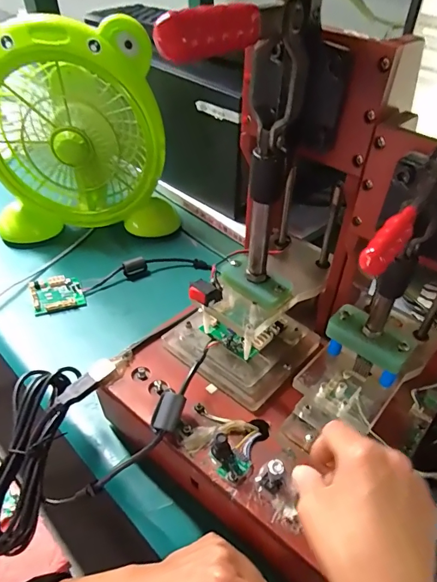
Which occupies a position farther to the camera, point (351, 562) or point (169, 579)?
point (169, 579)

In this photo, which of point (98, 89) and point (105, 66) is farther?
point (98, 89)

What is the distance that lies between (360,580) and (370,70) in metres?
0.270

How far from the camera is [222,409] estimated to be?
324 millimetres

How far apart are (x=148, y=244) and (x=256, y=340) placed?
33.4 centimetres

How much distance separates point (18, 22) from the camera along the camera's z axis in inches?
20.44

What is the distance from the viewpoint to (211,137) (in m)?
0.602

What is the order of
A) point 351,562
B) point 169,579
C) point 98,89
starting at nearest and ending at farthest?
point 351,562
point 169,579
point 98,89

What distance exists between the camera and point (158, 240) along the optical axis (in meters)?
0.640

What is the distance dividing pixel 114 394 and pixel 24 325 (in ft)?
0.784

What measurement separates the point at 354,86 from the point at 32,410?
1.139ft

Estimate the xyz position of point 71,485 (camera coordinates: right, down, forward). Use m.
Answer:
(-0.389, 0.526, 1.075)

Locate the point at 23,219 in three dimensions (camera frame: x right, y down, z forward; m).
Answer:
(-0.271, -0.097, 0.611)

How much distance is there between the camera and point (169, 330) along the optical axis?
37.6 cm

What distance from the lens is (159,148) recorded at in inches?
23.77

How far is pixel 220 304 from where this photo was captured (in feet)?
1.208

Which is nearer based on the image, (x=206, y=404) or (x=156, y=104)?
(x=206, y=404)

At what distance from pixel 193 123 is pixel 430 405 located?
481 mm

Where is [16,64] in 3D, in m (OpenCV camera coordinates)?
(-0.242, -0.272, 0.546)

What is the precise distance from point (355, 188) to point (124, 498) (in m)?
0.316

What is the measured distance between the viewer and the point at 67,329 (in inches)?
20.59

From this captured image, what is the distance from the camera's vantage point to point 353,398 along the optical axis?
0.929 ft

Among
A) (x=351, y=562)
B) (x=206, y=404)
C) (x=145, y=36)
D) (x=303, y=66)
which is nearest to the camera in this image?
(x=351, y=562)
